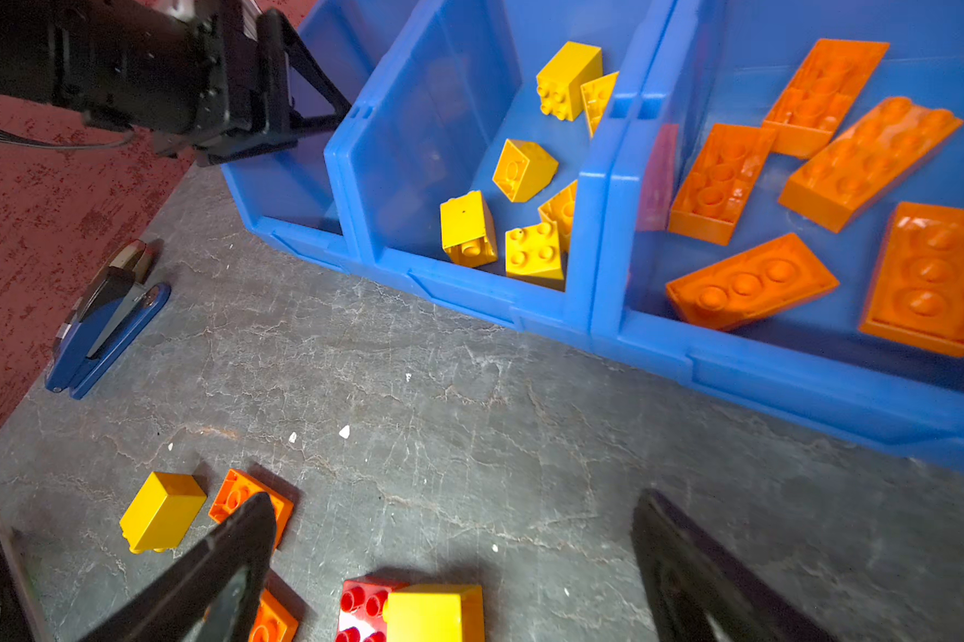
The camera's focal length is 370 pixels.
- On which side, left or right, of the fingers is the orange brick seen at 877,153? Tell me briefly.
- Right, that's it.
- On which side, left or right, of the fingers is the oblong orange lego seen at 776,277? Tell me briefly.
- Right, that's it.
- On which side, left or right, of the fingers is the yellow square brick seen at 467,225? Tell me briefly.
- Right, that's it.
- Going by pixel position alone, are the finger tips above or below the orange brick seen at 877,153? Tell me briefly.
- The finger tips appear below the orange brick seen at 877,153 in the shot.
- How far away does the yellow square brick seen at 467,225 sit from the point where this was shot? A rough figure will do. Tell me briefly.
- That's 10 inches.
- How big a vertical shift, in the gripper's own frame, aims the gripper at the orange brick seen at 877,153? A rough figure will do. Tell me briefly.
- 3 inches up in the wrist view.
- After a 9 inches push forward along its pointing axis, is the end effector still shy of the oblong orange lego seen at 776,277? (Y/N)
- N
